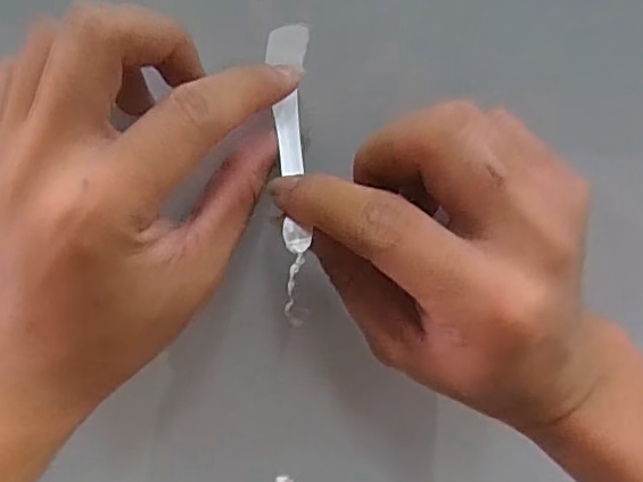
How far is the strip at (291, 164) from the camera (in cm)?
22.6
